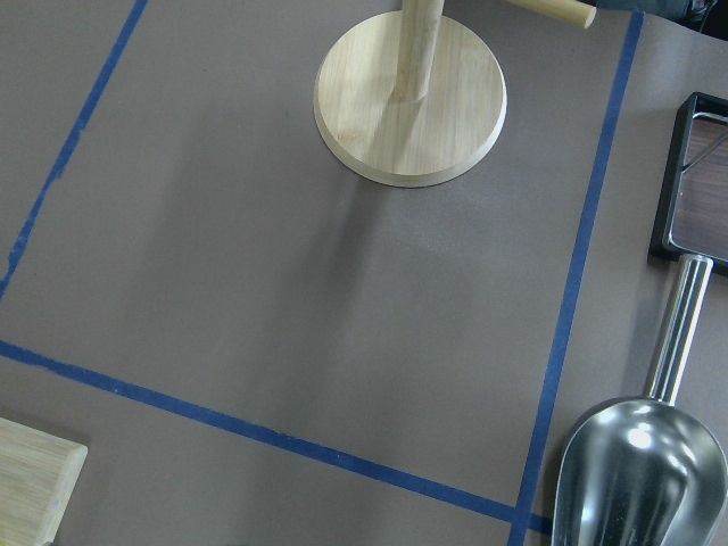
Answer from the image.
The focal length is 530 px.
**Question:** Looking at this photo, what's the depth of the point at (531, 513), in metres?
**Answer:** 0.346 m

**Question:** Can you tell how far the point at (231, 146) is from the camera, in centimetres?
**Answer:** 41.2 cm

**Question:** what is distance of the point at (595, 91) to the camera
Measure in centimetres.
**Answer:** 41.9 cm

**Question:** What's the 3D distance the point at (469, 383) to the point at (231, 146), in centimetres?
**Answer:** 25.4 cm

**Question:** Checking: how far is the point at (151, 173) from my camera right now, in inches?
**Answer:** 16.0 in

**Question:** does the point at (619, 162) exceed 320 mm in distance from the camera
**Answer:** yes

